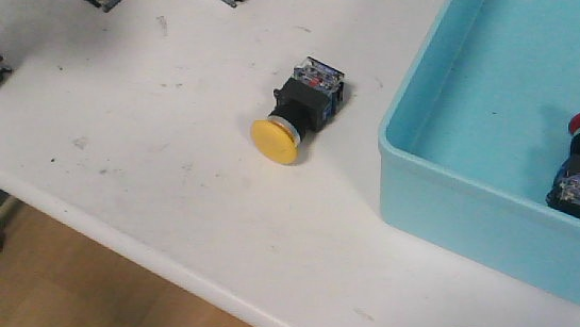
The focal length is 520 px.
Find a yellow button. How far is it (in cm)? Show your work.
Position in the image: (272, 140)
Edges: (251, 130), (297, 153)
Span in the image = √((297 − 251)² + (153 − 130)²) = 51 px
Physical span ≈ 3.7 cm
Distance from the camera = focal length × physical span ÷ span in the image = 520 × 3.7 ÷ 51 = 37.7 cm
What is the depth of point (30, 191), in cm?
37.4
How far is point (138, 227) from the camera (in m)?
0.36
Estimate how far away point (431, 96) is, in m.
0.40
